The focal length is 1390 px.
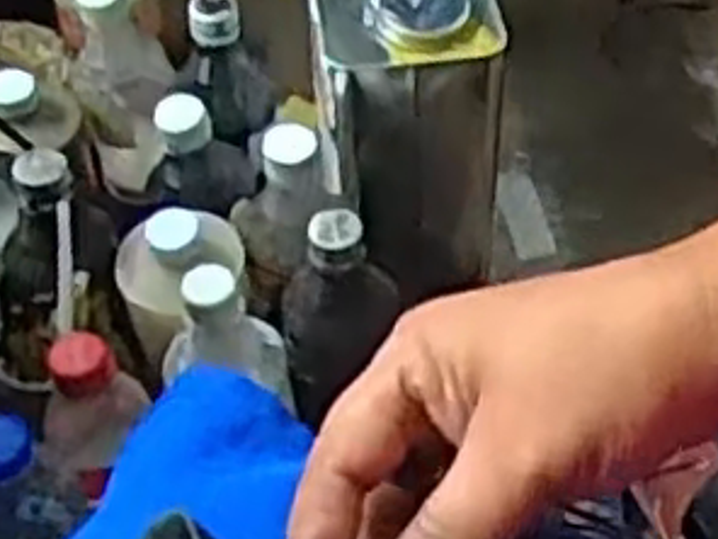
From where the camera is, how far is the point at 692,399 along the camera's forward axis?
0.337 m

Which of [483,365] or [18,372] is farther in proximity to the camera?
[18,372]

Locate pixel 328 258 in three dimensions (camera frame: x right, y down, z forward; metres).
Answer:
(-0.016, -0.006, 0.780)

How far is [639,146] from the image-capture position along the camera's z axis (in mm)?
1077

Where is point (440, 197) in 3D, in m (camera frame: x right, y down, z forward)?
(0.056, -0.049, 0.958)

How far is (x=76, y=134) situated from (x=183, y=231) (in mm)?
144

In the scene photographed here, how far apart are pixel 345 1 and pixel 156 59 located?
17.0 cm

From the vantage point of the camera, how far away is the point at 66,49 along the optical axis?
1.001m

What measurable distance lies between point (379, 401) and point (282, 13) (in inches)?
36.22

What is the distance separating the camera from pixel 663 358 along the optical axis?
1.103 ft

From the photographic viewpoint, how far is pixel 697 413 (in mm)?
339

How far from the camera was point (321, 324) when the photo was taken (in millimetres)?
798

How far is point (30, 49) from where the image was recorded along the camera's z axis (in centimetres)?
101.2

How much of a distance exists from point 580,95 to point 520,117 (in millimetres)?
60

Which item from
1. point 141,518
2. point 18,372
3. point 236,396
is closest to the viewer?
point 141,518

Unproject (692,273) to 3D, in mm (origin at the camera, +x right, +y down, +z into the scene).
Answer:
(83, 1, 339)

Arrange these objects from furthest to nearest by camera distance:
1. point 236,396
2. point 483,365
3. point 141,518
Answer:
1. point 236,396
2. point 141,518
3. point 483,365

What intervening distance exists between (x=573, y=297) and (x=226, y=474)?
0.141m

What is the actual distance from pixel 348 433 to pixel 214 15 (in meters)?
0.566

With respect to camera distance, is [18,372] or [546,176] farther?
[546,176]

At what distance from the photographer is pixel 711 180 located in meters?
1.046

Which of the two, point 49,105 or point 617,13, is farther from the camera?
point 617,13

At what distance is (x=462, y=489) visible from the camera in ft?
1.137
